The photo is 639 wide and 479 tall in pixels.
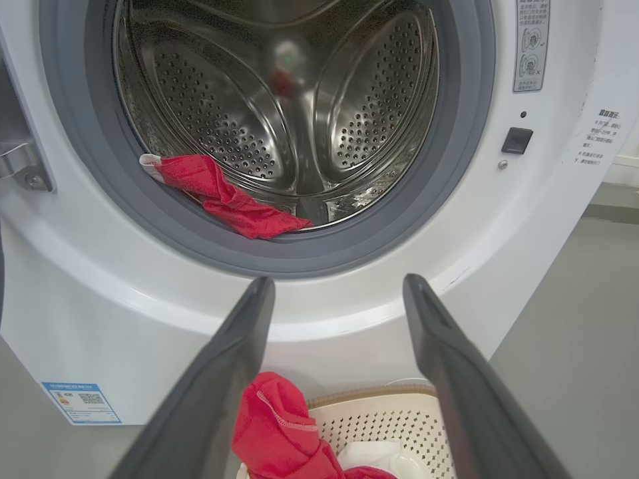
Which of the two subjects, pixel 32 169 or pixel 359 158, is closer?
pixel 32 169

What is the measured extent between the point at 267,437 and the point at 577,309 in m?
0.935

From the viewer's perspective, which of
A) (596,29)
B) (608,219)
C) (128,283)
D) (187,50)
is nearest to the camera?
(596,29)

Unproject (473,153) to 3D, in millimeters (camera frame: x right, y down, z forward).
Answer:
(150, -83, 305)

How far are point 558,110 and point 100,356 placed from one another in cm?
56.3

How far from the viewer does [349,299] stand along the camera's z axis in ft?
1.295

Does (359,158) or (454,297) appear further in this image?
(359,158)

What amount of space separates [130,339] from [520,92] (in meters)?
0.480

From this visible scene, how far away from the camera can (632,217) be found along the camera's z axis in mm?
1370

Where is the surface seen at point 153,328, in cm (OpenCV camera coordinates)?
(-18.9, 10.3, 37.4)

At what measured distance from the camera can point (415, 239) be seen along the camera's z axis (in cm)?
35.5

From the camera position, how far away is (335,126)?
633mm

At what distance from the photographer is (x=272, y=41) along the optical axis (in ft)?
1.904

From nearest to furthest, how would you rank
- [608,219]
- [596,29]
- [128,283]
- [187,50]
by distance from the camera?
[596,29], [128,283], [187,50], [608,219]

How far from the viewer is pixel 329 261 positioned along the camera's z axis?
36.4cm

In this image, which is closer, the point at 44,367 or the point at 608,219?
the point at 44,367

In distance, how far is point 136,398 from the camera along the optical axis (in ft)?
1.497

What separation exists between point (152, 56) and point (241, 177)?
255mm

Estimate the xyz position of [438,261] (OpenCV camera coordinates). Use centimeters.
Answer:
(14.0, 2.6, 36.7)

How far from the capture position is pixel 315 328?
0.404 metres

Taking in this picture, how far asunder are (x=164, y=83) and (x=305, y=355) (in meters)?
0.545

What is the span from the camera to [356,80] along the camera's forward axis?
22.97 inches

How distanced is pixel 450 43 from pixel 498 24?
38 millimetres
